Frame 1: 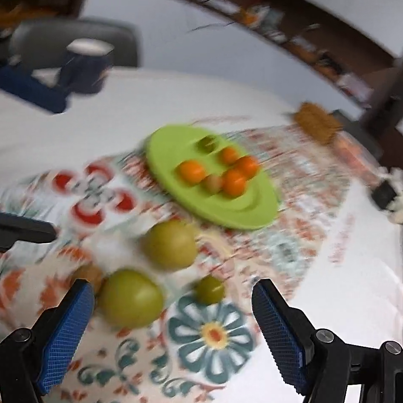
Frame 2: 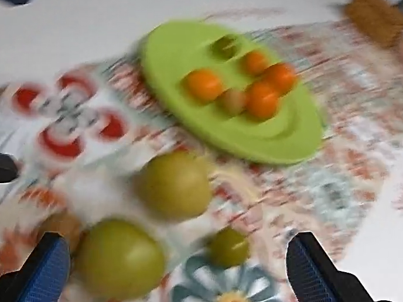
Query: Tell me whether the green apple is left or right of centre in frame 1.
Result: left
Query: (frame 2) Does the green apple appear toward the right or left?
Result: left
